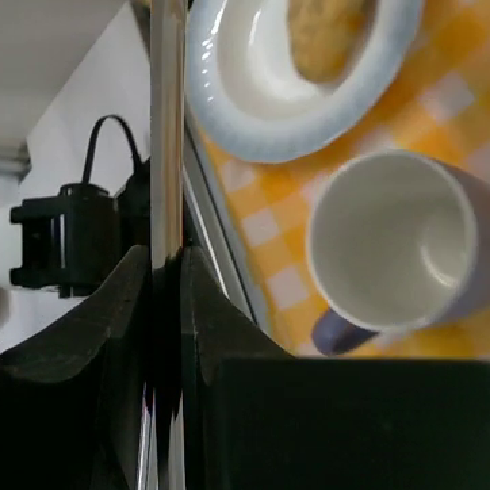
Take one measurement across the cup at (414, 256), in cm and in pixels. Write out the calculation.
True span ~ 7.8 cm
Edges: (383, 151), (434, 323)
Apparent span = sqrt((434 - 383)**2 + (323 - 151)**2) = 179 px
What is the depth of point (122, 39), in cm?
59.5
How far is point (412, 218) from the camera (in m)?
0.293
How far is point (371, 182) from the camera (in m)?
0.266
